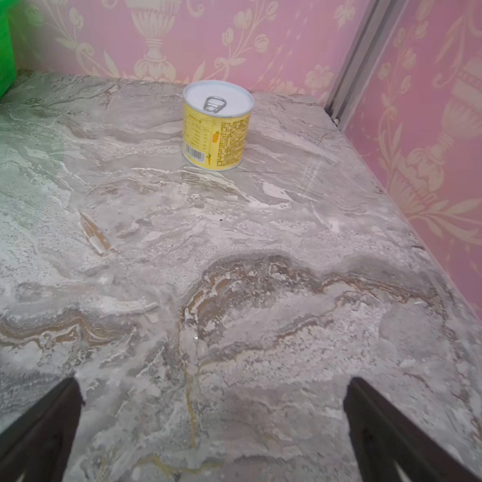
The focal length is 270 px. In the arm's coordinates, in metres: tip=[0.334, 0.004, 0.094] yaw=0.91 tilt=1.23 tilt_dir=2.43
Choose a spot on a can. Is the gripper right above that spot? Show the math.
Can: pixel (218, 125)
Going straight down, the gripper lands at: (193, 441)
Offset right in the image ≈ 0.011 m
Offset up in the image ≈ 0.234 m
Image right, in the arm's axes = (cos(yaw), sin(yaw)) = (cos(0.91), sin(0.91)) = (0.614, 0.790)
Image up, in the arm's axes = (-sin(yaw), cos(yaw)) = (-0.790, 0.614)
Move = offset right × image right + offset up × image up = 0.011 × (0.614, 0.790) + 0.234 × (-0.790, 0.614) = (-0.178, 0.152) m
Target = tip + move = (0.334, 0.004) + (-0.178, 0.152) = (0.156, 0.156) m
Length of the move = √((-0.178)² + 0.152²) = 0.234 m
Lined up (within 0.02 m)? 0.234 ≥ 0.02, so no
